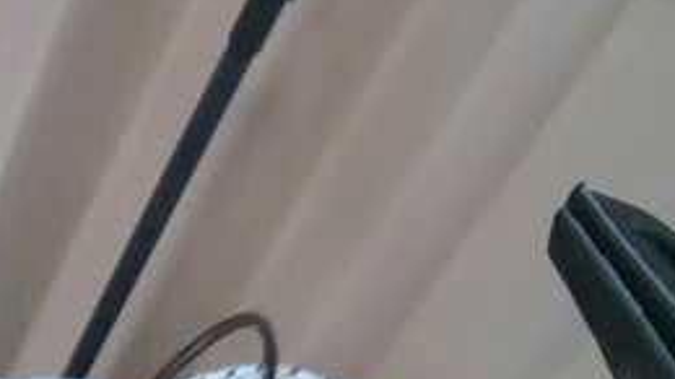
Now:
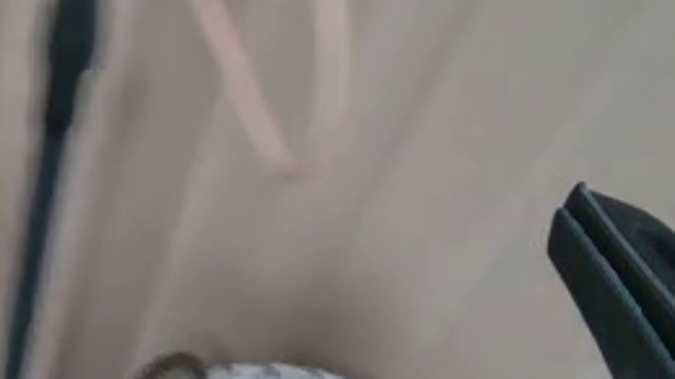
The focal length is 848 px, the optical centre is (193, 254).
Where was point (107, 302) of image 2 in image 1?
[166, 336]
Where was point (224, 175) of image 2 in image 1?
[310, 219]
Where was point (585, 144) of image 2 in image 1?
hidden
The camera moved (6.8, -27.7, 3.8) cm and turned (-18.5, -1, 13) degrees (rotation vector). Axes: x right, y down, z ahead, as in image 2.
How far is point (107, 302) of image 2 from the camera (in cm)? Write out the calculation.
Same point in image 1: (166, 336)
Lens distortion: small
Corrected for the turn = (166, 336) rotated by (18.5, 1, -13) degrees = (168, 63)
Parallax in y = 63 - 302 = -239 px
Pixels from centre = 63 - 254 = -191 px
Depth = (focal length * move down - pixels from centre * move ahead) / parallax = (848 * (-27.7) - (-191) * 3.8) / (-239) = (-23489.6 - (-725.8)) / (-239) = -22763.8 / (-239) = 95.2 cm
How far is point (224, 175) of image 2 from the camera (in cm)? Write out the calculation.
Same point in image 1: (310, 219)
Lens distortion: small
Corrected for the turn = (310, 219) rotated by (18.5, 1, -13) degrees = (290, -97)
Parallax in y = -97 - 175 = -272 px
Pixels from centre = -97 - 254 = -351 px
Depth = (focal length * move down - pixels from centre * move ahead) / parallax = (848 * (-27.7) - (-351) * 3.8) / (-272) = (-23489.6 - (-1333.8)) / (-272) = -22155.8 / (-272) = 81.5 cm
